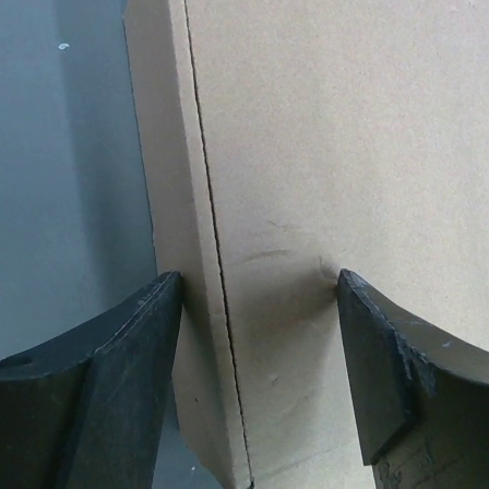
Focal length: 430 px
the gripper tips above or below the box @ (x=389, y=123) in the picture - Below
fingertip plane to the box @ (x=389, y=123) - 2.3 in
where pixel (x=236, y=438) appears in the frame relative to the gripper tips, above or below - Below
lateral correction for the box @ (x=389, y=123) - Right
